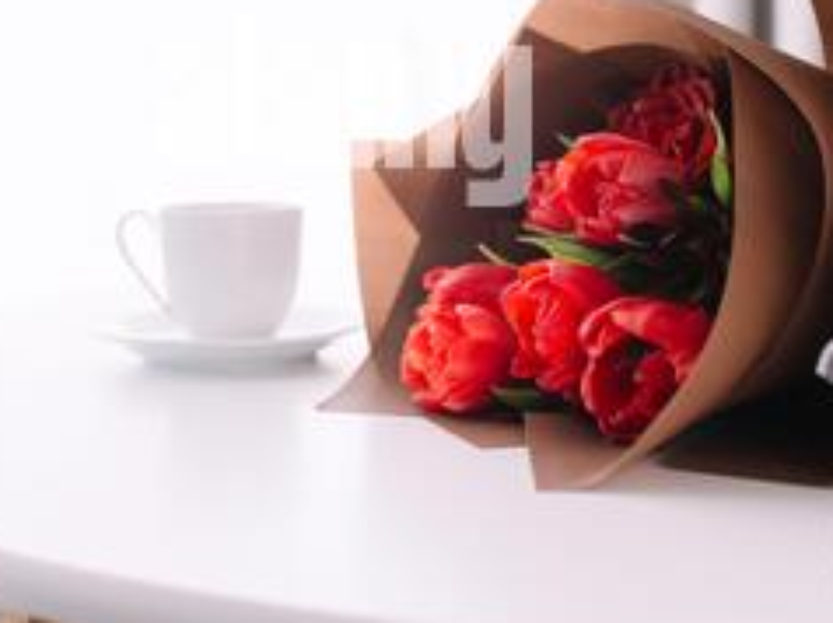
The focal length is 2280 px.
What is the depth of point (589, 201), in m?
1.146
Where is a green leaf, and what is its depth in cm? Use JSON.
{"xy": [572, 250], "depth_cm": 115.2}
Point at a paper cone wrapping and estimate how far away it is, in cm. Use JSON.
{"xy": [768, 215], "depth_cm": 109.5}
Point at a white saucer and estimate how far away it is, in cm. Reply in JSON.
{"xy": [232, 348], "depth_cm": 138.7}
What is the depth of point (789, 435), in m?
1.129
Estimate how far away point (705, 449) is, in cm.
111.9
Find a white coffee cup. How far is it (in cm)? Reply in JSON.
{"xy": [222, 264], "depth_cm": 142.2}
